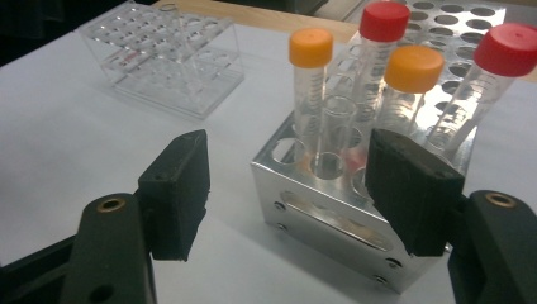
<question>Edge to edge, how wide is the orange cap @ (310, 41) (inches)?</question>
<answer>0.8 in.</answer>
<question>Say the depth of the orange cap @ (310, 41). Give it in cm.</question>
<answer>12.6 cm.</answer>
